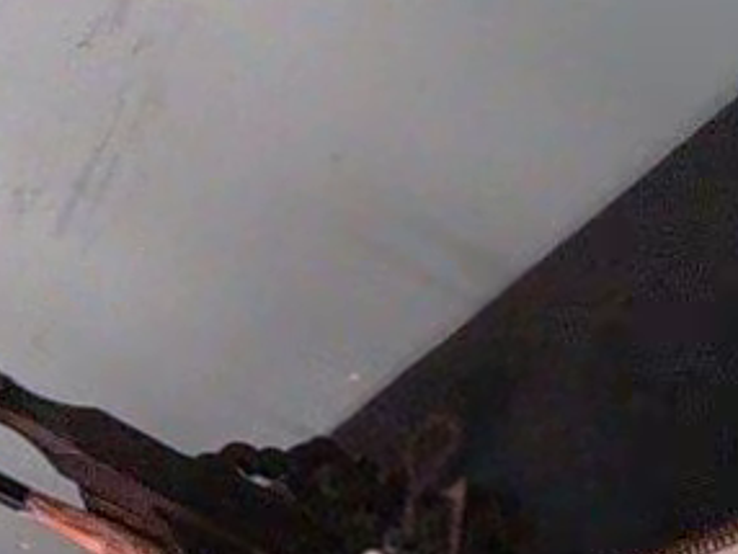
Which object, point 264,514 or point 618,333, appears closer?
point 264,514

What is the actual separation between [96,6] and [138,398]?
8.68 inches

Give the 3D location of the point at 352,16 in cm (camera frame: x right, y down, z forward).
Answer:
(-0.6, -8.6, 33.8)

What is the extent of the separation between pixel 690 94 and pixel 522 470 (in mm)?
135

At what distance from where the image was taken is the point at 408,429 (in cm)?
41.5

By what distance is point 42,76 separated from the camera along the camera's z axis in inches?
14.61

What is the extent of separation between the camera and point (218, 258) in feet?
1.397

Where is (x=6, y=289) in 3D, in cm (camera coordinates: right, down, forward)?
(-16.7, 0.6, 45.8)

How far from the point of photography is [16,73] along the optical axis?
37.2 centimetres

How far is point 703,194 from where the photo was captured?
0.321 meters

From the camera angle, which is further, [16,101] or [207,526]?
[16,101]

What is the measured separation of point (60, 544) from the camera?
623 millimetres

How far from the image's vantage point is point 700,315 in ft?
0.952

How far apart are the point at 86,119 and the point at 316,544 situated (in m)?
0.199

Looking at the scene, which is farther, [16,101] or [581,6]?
[16,101]

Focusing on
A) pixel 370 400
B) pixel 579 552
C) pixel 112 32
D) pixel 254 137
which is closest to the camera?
pixel 579 552

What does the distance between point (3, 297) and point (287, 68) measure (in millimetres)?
196

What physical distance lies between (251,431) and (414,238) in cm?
16.2

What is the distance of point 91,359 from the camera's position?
19.18 inches

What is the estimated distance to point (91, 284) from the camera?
44.9 cm

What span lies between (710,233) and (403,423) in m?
0.163

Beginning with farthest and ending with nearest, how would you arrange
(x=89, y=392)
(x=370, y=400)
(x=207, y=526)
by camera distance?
(x=89, y=392) → (x=370, y=400) → (x=207, y=526)

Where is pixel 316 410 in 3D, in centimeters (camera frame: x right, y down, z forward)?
(-2.6, 6.5, 49.1)
